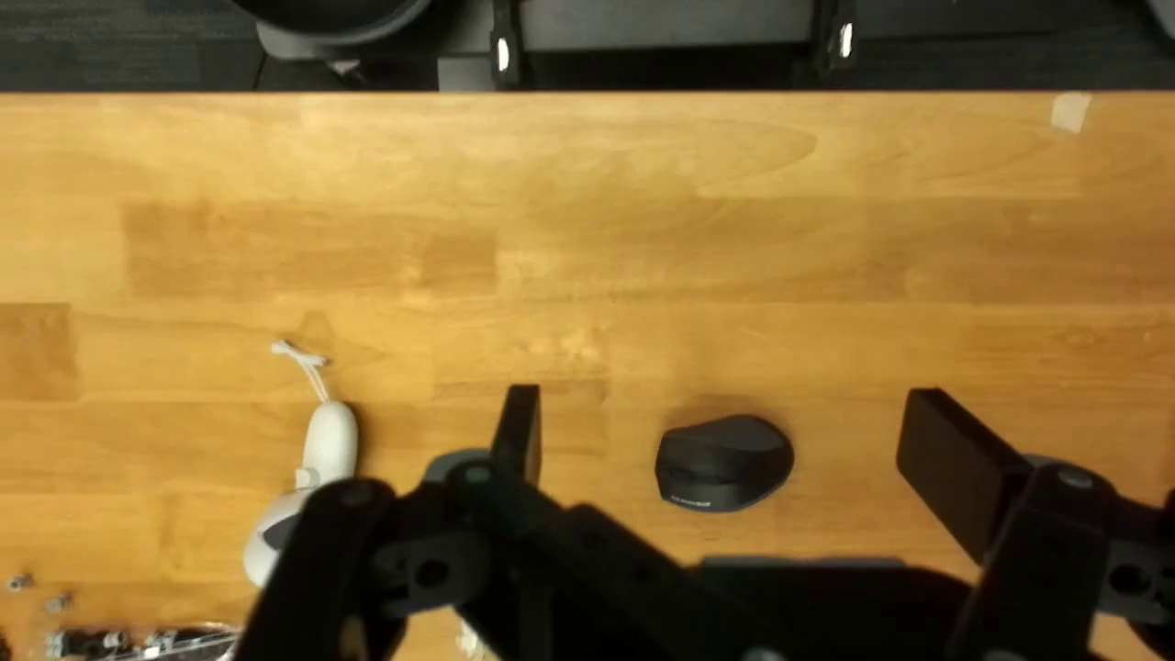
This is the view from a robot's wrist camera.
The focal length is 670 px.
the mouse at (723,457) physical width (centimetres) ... 6.7
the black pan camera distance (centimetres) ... 44.5
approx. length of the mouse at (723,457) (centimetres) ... 10.4
